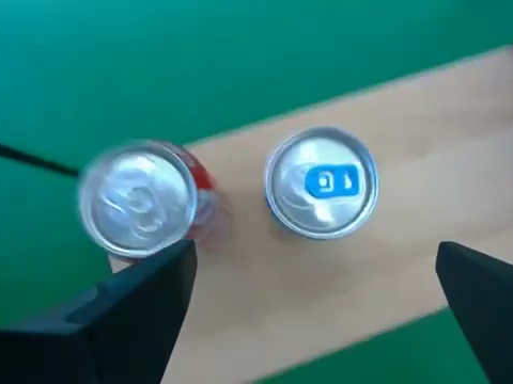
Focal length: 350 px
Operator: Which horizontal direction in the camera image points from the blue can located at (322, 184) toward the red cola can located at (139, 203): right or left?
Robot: Left.
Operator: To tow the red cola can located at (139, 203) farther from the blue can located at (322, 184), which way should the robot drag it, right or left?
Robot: Left.
